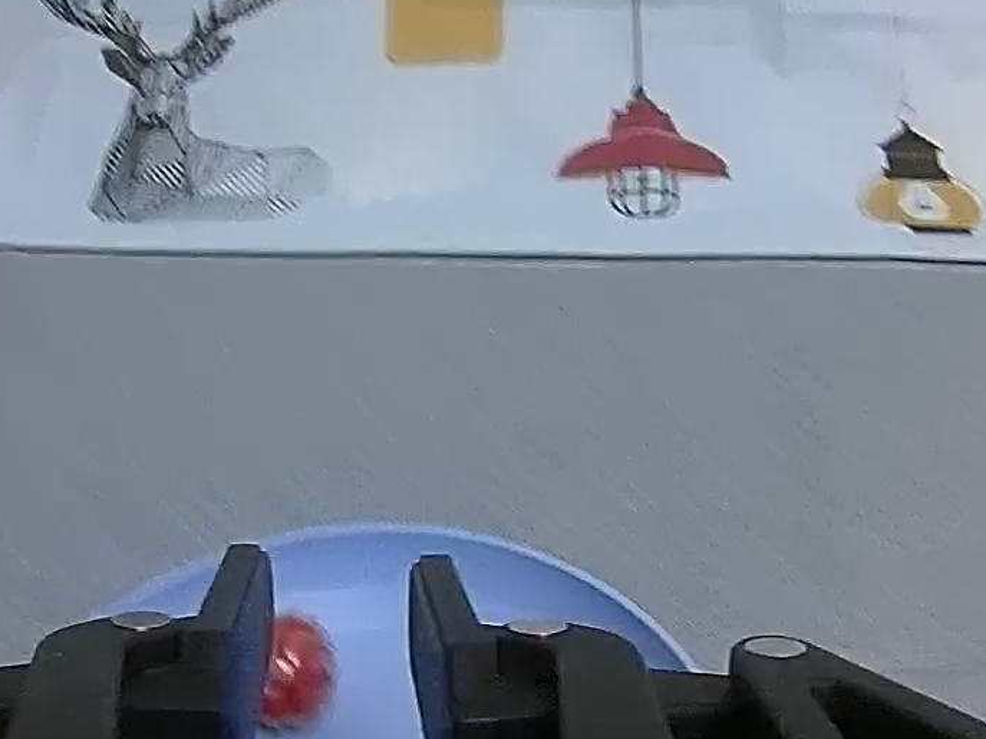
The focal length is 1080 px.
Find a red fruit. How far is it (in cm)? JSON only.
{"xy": [299, 682], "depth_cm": 28.1}
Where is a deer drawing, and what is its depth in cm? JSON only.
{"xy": [164, 170], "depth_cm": 54.6}
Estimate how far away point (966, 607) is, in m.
0.285
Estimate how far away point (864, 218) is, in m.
0.446
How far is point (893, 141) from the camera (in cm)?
46.8
